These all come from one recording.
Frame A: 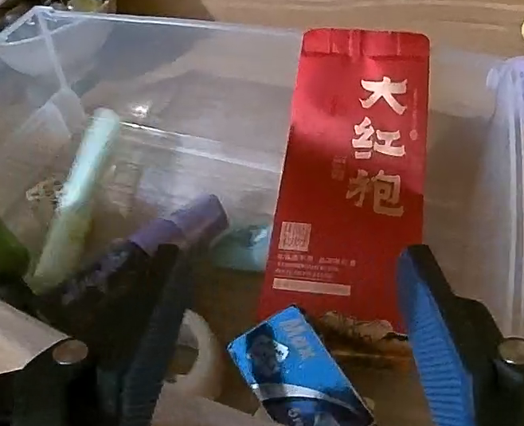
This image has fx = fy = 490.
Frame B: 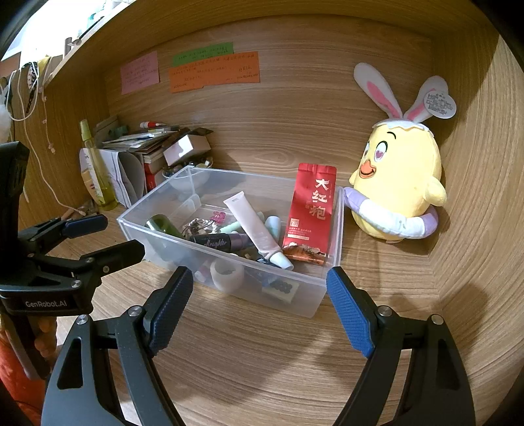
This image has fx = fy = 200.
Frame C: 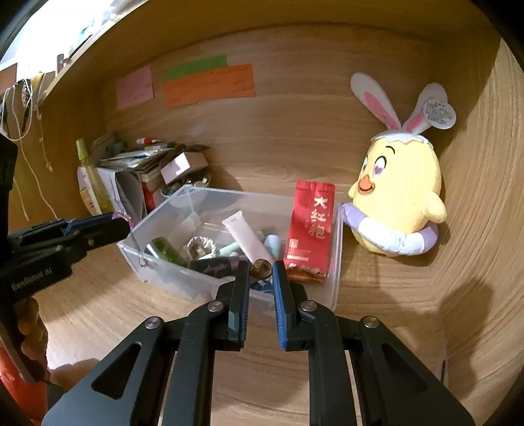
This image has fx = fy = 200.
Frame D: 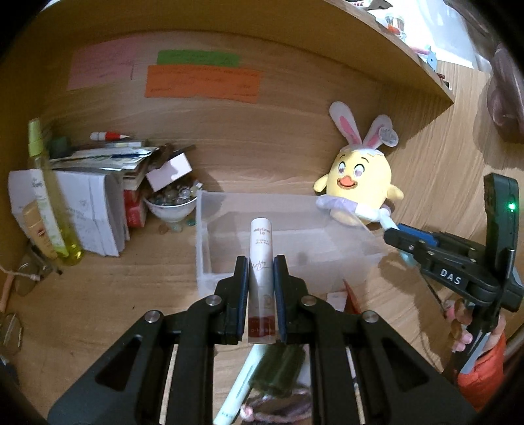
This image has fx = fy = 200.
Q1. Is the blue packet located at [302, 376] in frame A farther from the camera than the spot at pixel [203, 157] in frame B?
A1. No.

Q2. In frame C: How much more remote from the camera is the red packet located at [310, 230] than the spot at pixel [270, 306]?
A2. Around 90 mm.

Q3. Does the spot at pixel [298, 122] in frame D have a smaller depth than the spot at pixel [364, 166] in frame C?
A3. No.

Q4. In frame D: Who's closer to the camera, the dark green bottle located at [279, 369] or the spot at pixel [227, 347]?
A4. The dark green bottle located at [279, 369].

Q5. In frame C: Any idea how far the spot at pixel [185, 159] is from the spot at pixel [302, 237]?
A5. Around 254 mm.

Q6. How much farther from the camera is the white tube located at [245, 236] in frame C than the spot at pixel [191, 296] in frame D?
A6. 52 mm.

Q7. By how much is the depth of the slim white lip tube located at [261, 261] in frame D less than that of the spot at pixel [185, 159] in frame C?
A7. 238 mm.

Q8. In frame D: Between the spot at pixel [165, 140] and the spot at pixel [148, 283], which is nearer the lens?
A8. The spot at pixel [148, 283].

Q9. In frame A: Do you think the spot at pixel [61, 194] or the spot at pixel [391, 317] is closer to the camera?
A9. The spot at pixel [391, 317].

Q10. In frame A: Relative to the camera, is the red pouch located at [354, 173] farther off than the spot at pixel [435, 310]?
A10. Yes.

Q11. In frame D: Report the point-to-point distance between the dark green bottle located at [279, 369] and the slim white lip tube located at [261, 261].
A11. Around 110 mm.

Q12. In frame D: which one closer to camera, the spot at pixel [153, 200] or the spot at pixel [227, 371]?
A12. The spot at pixel [227, 371].

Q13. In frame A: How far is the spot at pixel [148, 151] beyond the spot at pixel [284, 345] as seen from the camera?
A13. Around 115 mm.

